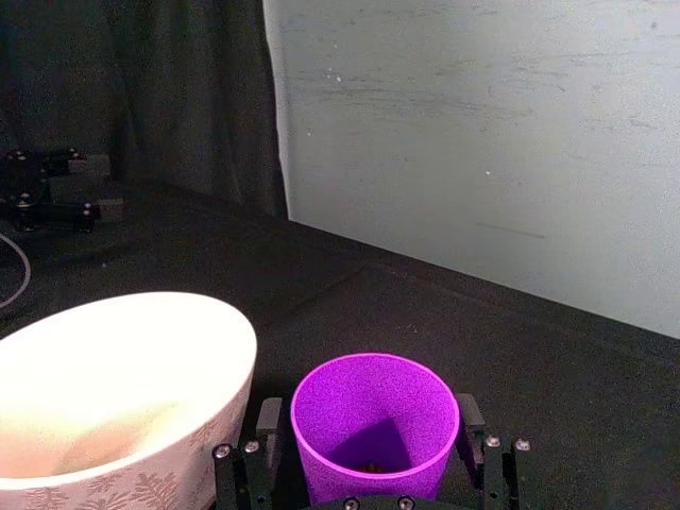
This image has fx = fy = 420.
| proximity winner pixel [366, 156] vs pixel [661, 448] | pixel [661, 448] |
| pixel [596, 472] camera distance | 22.8 centimeters |
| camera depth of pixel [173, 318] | 25.2 centimeters |
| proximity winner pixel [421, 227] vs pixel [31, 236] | pixel [31, 236] |
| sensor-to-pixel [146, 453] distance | 14.5 centimeters |
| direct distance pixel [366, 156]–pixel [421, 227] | 18.3 centimeters |
